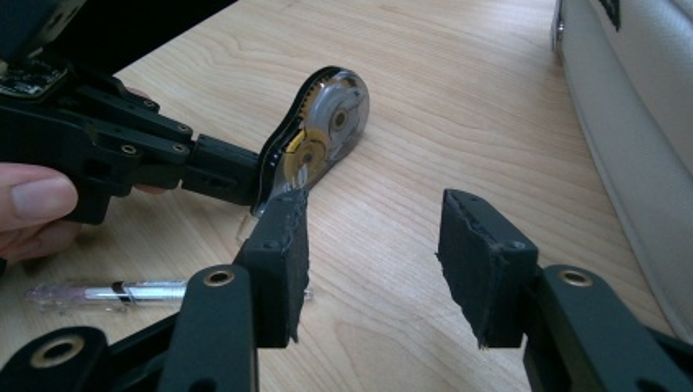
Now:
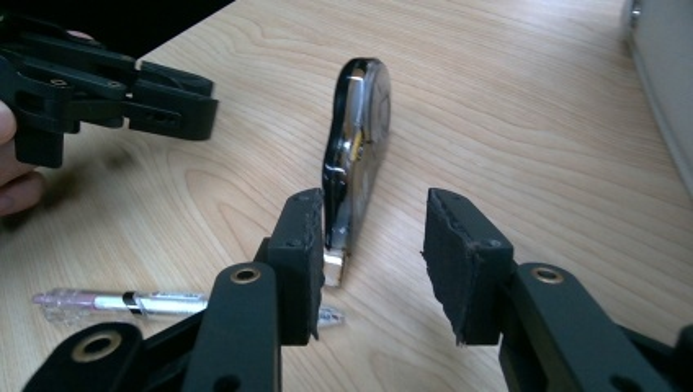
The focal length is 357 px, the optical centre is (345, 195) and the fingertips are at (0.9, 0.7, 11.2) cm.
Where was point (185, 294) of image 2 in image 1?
[170, 281]
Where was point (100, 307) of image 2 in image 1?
[90, 297]
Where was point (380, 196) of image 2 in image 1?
[345, 190]
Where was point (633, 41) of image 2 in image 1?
[562, 53]
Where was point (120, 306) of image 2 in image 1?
[110, 294]
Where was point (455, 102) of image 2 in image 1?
[412, 106]
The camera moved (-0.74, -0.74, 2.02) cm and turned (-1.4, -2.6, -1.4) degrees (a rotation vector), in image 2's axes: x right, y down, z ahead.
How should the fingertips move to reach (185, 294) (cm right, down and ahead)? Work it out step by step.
Same point in image 1: (170, 281)
Lens distortion: small
Without the rotation = (170, 281) rotated by (1.4, 2.6, 1.4) degrees = (189, 266)
Parallax in y = 266 - 294 = -28 px
Pixels from centre = 266 - 195 = 71 px
Depth = (focal length * move down - pixels from centre * move ahead) / parallax = (357 * (-0.74) - 71 * 2.02) / (-28) = (-264.18 - 143.42) / (-28) = -407.6 / (-28) = 14.6 cm
Right of the camera = (x - centre x) * depth / focal length = (185 - 345) * 14.6 / 357 = -6.5 cm
Down from the camera = (y - centre y) * depth / focal length = (294 - 195) * 14.6 / 357 = 4.0 cm
From the fingertips = (right, down, depth) - fingertips = (-6.5, 4.0, 14.6) - (0.9, 0.7, 11.2) = (-7.4, 3.3, 3.4) cm
Between the fingers? no
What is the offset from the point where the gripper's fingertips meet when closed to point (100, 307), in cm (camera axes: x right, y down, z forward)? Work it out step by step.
Same point in image 1: (90, 297)
Lens distortion: small
Without the rotation = (90, 297) rotated by (1.4, 2.6, 1.4) degrees = (113, 279)
Parallax in y = 279 - 307 = -28 px
Pixels from centre = 279 - 195 = 84 px
Depth = (focal length * move down - pixels from centre * move ahead) / parallax = (357 * (-0.74) - 84 * 2.02) / (-28) = (-264.18 - 169.68) / (-28) = -433.86 / (-28) = 15.5 cm
Right of the camera ≈ -10.8 cm
Down from the camera ≈ 4.9 cm
From the fingertips = (right, down, depth) - fingertips = (-10.8, 4.9, 15.5) - (0.9, 0.7, 11.2) = (-11.7, 4.2, 4.3) cm
Between the fingers? no
